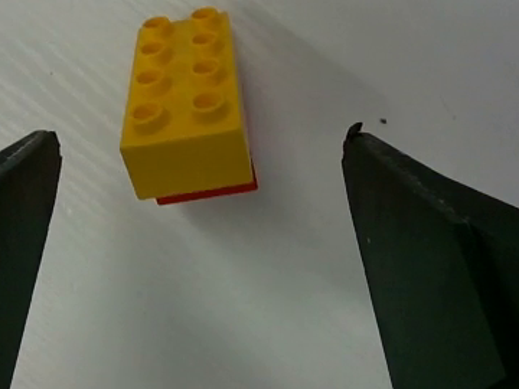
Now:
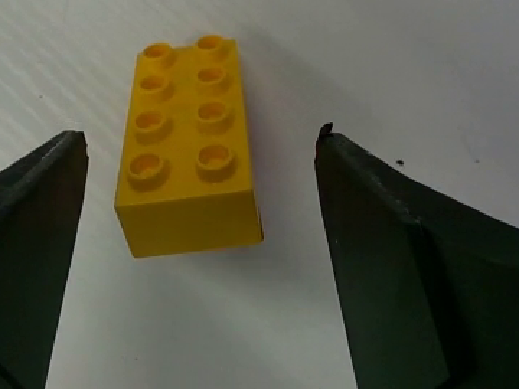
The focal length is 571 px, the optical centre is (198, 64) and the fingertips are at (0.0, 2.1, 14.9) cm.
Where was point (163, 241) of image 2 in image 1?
[163, 179]
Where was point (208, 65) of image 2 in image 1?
[202, 31]
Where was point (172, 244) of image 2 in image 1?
[171, 182]
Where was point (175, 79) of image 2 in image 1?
[172, 46]
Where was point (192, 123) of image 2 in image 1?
[188, 77]
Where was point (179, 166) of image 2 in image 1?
[176, 113]
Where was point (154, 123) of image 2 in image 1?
[154, 79]
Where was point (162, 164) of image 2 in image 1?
[161, 112]
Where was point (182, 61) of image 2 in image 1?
[179, 31]
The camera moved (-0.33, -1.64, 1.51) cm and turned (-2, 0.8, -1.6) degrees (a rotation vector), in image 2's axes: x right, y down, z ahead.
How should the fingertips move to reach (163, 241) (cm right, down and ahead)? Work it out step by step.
In image 1: (163, 179)
Lens distortion: small
With the camera's turn undone = (163, 179) rotated by (2, -0.8, 1.6) degrees = (152, 157)
Disparity in y = 157 − 241 = -84 px
Pixels from centre = 157 − 64 = 93 px
Depth = (focal length × move down − pixels from centre × move ahead) / disparity = (571 × (-1.64) − 93 × 1.51) / (-84) = (-936.44 − 140.43) / (-84) = -1076.87 / (-84) = 12.8 cm
Right of the camera = (x − centre x) × depth / focal length = (163 − 198) × 12.8 / 571 = -0.8 cm
Down from the camera = (y − centre y) × depth / focal length = (241 − 64) × 12.8 / 571 = 4.0 cm
From the fingertips = (right, down, depth) − fingertips = (-0.8, 4.0, 12.8) − (0.0, 2.1, 14.9) = (-0.8, 1.9, -2.1) cm
Is that point where the fingertips would close? maybe
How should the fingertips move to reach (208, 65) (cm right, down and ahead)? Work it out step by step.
In image 1: (202, 31)
Lens distortion: small
With the camera's turn undone = (202, 31) rotated by (2, -0.8, 1.6) degrees = (195, 11)
Disparity in y = 11 − 65 = -54 px
Pixels from centre = 11 − 64 = -53 px
Depth = (focal length × move down − pixels from centre × move ahead) / disparity = (571 × (-1.64) − (-53) × 1.51) / (-54) = (-936.44 − (-80.03)) / (-54) = -856.41 / (-54) = 15.9 cm
Right of the camera = (x − centre x) × depth / focal length = (208 − 198) × 15.9 / 571 = 0.3 cm
Down from the camera = (y − centre y) × depth / focal length = (65 − 64) × 15.9 / 571 = 0.0 cm
From the fingertips = (right, down, depth) − fingertips = (0.3, 0.0, 15.9) − (0.0, 2.1, 14.9) = (0.3, -2.1, 1.0) cm
Is that point where the fingertips would close? no
